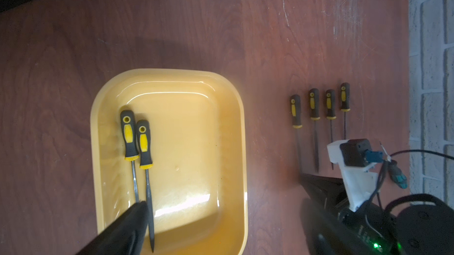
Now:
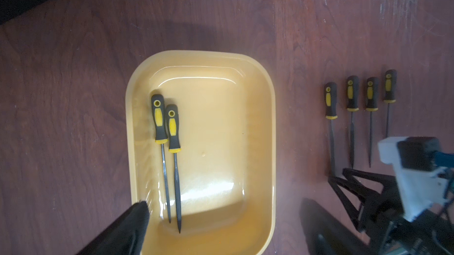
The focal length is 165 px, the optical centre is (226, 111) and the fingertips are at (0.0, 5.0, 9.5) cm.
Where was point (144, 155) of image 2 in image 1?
[112, 173]
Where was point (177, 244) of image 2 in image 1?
out of view
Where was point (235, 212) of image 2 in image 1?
[210, 224]
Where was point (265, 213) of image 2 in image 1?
[238, 221]
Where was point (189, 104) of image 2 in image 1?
[161, 119]
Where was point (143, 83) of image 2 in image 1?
[111, 99]
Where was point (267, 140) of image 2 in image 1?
[238, 151]
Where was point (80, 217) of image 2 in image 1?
[35, 249]
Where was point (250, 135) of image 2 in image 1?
[222, 146]
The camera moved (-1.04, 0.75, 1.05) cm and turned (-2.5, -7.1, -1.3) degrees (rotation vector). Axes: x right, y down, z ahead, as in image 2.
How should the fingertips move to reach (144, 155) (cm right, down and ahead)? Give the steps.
In image 1: (112, 173)
Lens distortion: small
With the camera's turn undone = (112, 173) rotated by (2.5, 7.1, 1.3) degrees = (140, 159)
Parallax in x = 140 - 144 = -4 px, too small to triangulate
Estimated depth ≈ 19.3 cm
Right of the camera ≈ -9.6 cm
Down from the camera ≈ 4.8 cm
Offset = (right, down, depth) - fingertips = (-9.6, 4.8, 19.3) - (0.0, 5.0, 9.5) = (-9.6, -0.2, 9.8) cm
Between the fingers? no
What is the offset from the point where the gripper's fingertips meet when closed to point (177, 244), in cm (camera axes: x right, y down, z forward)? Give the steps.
In image 1: out of view, so can't triangulate
Estimated depth ≈ 23.0 cm
Right of the camera ≈ -6.9 cm
Down from the camera ≈ 17.4 cm
Offset = (right, down, depth) - fingertips = (-6.9, 17.4, 23.0) - (0.0, 5.0, 9.5) = (-6.9, 12.4, 13.5) cm
Between the fingers? no
